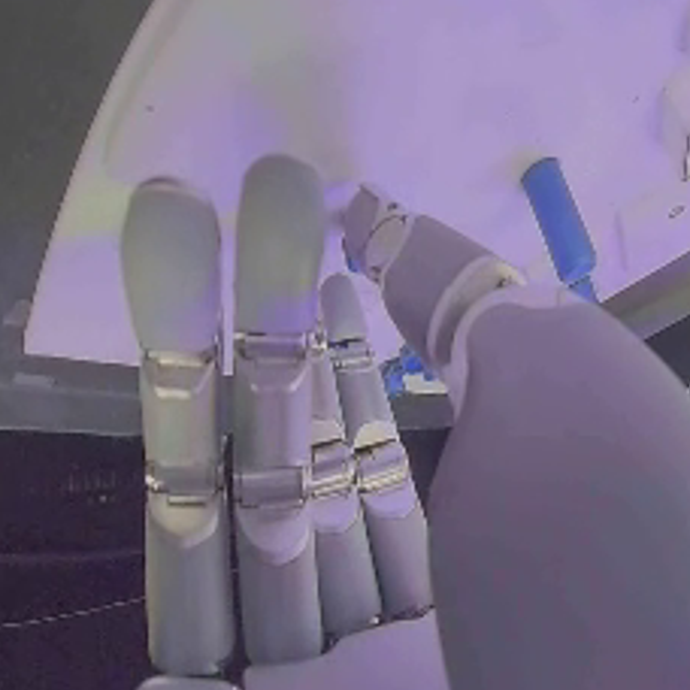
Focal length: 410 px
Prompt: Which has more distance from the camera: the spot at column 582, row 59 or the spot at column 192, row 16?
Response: It would be the spot at column 582, row 59.

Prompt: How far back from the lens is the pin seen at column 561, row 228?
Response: It's roughly 13.5 centimeters from the lens.

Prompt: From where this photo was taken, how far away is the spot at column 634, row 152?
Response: Depth: 15.8 centimeters.

